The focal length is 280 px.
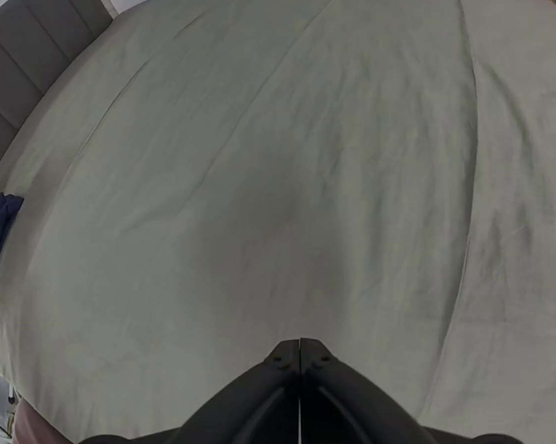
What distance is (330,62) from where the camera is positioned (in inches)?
11.15

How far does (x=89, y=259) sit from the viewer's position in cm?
24.6

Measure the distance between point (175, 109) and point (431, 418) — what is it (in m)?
0.39

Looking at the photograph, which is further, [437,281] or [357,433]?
[437,281]

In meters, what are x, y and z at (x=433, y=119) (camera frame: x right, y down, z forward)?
(0.137, -0.093, 0.217)

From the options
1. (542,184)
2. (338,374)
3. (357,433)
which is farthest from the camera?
(542,184)

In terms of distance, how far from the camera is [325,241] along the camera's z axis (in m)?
0.19

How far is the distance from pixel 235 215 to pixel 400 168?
135mm

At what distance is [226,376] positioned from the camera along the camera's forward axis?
0.17 meters

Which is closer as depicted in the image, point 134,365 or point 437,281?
point 437,281

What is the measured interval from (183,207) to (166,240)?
0.107ft

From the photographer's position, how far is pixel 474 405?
121 mm

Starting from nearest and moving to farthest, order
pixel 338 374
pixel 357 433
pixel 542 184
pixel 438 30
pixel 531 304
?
pixel 357 433
pixel 338 374
pixel 531 304
pixel 542 184
pixel 438 30

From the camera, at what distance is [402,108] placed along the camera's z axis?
0.23m

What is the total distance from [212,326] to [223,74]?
29.3 centimetres

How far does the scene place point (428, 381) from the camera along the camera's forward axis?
0.14 m

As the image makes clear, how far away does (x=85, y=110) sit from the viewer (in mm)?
412

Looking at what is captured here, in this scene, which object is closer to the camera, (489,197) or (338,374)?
(338,374)

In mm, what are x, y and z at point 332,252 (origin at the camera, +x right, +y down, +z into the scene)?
(37, 21, 189)

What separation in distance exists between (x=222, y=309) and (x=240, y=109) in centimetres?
19.9

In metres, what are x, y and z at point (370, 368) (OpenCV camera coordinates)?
(0.055, 0.089, 0.150)

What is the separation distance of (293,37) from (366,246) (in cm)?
30.5

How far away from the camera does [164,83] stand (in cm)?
35.3
